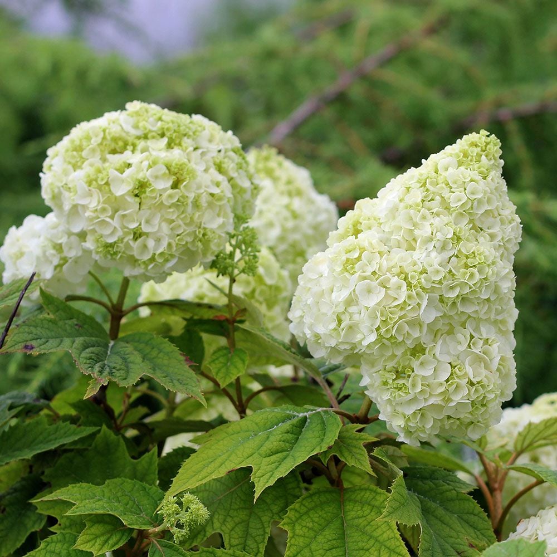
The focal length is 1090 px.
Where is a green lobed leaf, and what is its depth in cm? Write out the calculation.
Position in the image: (260, 446)
Endpoints: (172, 483), (339, 419)
Span in the image = sqrt((339 - 172)^2 + (483 - 419)^2) = 179 px
Physical span ≈ 13.5 cm
Depth = focal length * physical span / span in the image = 1090 * 13.5 / 179 = 82.2 cm
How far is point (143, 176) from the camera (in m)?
0.909
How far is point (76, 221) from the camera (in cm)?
92.9
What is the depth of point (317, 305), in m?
0.856
